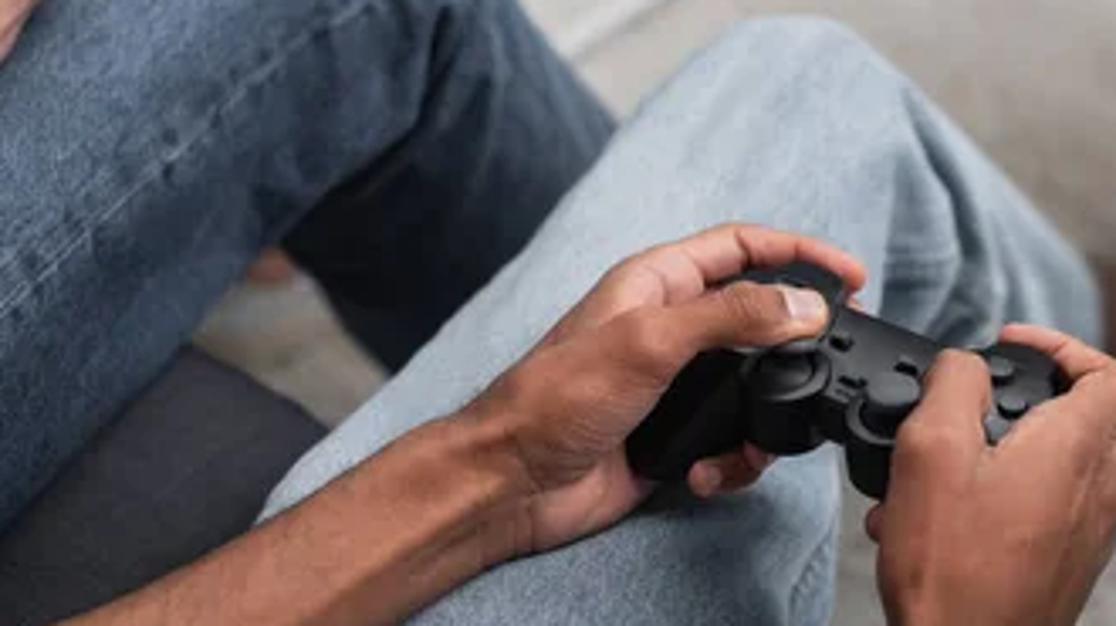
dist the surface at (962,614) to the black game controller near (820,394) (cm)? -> 11.0 centimeters
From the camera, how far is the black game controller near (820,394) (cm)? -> 116.9 centimeters
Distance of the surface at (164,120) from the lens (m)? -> 1.292 meters
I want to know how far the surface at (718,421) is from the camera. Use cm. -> 119.0 centimeters
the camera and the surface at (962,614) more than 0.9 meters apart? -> yes
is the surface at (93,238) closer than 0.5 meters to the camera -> no
